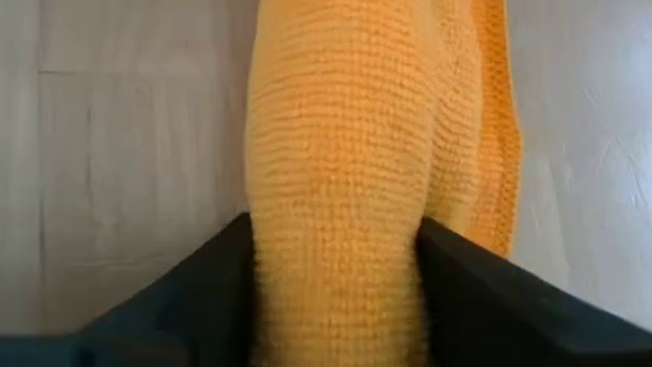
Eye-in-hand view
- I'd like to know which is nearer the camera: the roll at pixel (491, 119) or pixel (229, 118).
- Pixel (229, 118).
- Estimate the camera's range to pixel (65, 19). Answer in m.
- Approx. 0.092 metres.
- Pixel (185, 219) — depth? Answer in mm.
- Approx. 98 millimetres.
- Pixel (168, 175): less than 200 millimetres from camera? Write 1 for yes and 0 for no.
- 1
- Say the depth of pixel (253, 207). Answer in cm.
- Approx. 9.4 centimetres.
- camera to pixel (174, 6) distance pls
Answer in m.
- Approx. 0.102 metres.
